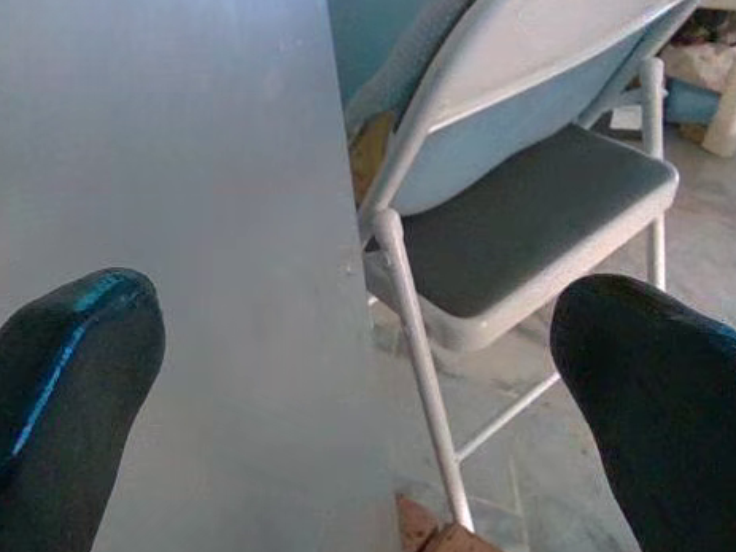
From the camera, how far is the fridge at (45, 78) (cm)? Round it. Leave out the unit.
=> 16
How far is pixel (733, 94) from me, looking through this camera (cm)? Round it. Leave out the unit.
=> 142
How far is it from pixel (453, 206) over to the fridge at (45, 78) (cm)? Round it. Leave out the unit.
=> 60
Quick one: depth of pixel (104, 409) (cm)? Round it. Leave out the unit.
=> 8
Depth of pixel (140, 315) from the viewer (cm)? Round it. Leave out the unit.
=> 9
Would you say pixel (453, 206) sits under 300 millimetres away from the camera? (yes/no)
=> No
